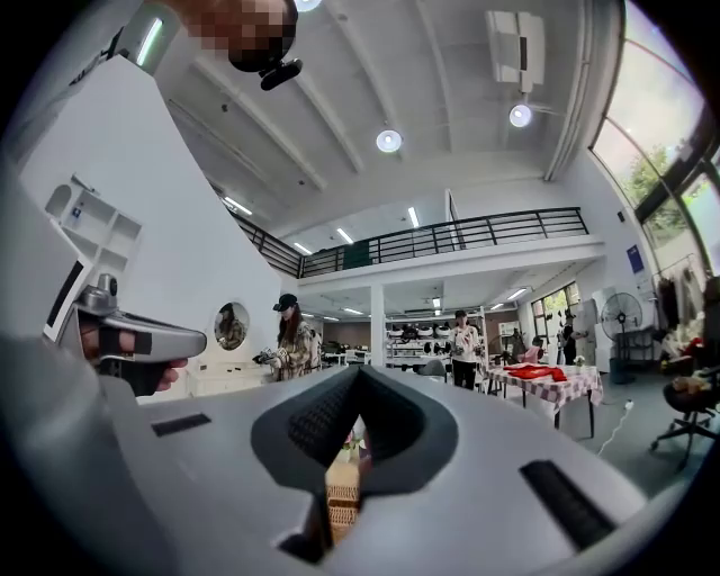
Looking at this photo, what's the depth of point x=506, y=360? 2.58 metres.
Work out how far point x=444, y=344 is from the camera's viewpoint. 3.14 metres.
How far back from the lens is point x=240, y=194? 5.00 metres.
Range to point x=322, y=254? 4.73 metres.
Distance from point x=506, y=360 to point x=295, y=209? 7.56 metres.
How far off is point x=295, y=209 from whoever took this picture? 5.74 metres.
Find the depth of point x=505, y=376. 1.27 metres.
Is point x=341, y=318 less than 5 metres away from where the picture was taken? No.
